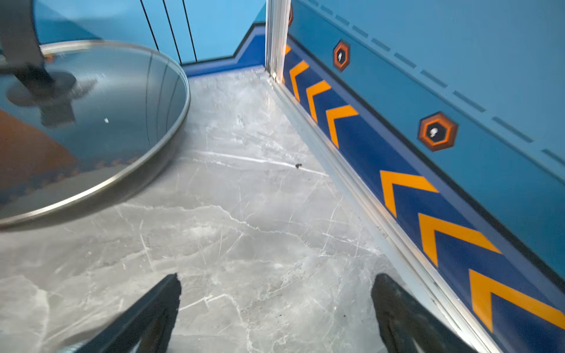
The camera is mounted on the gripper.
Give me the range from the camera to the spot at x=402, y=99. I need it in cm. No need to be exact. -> 28 cm or so.
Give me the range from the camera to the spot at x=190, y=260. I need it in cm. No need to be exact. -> 24 cm or so.
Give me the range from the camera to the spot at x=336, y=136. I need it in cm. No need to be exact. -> 42 cm or so.
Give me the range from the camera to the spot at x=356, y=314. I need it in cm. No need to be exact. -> 22 cm or so.
